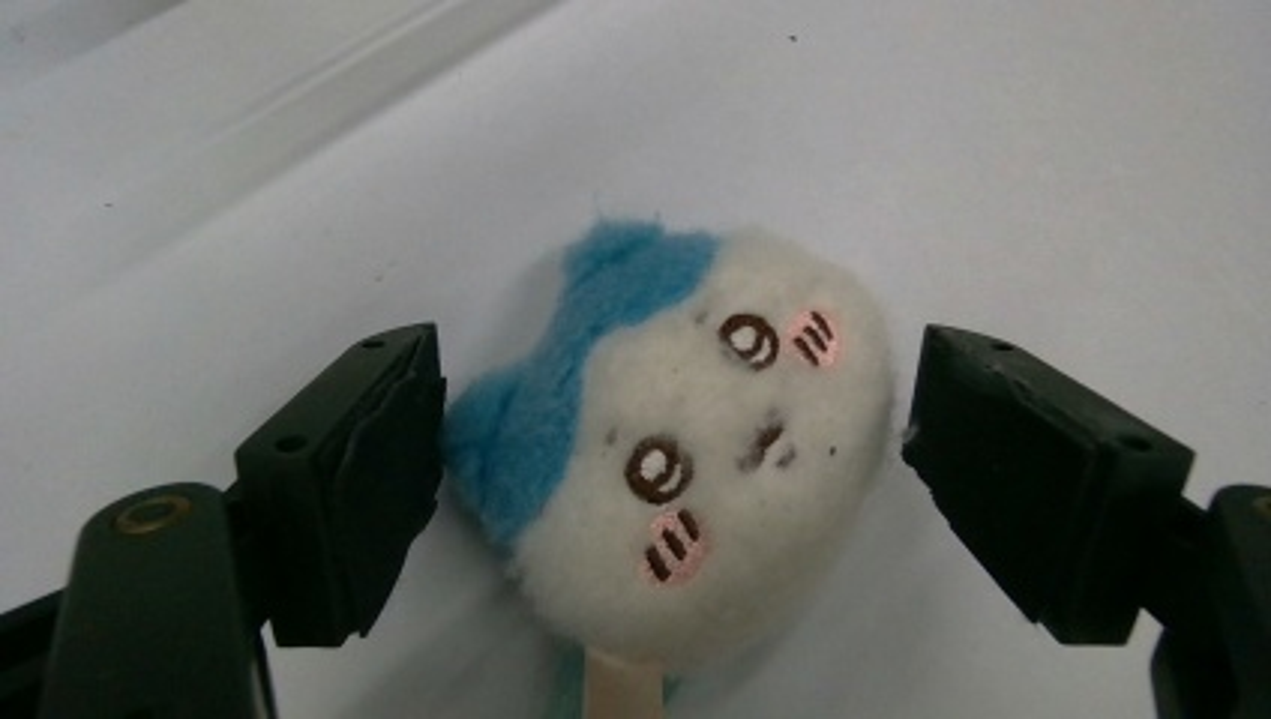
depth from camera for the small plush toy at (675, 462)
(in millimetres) about 83 millimetres
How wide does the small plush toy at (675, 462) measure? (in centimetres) about 4.8 centimetres
